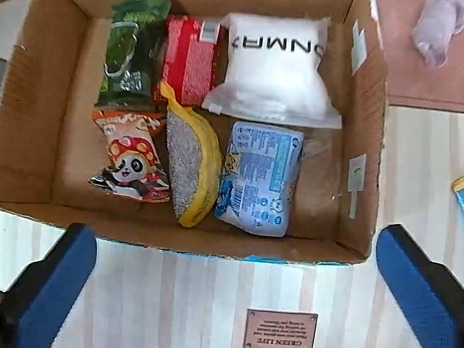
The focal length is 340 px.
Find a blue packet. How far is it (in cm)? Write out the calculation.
Pixel: (260, 164)
Edge pixels: (249, 232), (268, 125)
Size in pixels = sqrt((268 - 249)**2 + (232 - 125)**2) = 109 px
Actual size ~ 9.4 cm
Distance from the camera = focal length * actual size / size in pixels = 340 * 9.4 / 109 = 29.3 cm
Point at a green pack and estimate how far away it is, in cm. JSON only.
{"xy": [132, 65], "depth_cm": 32.4}
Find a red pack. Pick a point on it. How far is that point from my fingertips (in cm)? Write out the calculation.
Where the fingertips would meet: pixel (235, 223), depth ~ 12.9 cm
Red pack: pixel (190, 53), depth ~ 33.0 cm
Ahead = object depth - fingertip depth = 33.0 - 12.9 = 20.1 cm
Right of the fingertips ~ -4.4 cm
Down from the fingertips ~ -11.3 cm
Distance = sqrt(ahead**2 + right**2 + down**2) = sqrt(20.1**2 + (-4.4)**2 + (-11.3)**2) = 23.5 cm
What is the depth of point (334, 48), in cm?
34.3
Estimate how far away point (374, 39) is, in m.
0.25
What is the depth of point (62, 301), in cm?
8.1
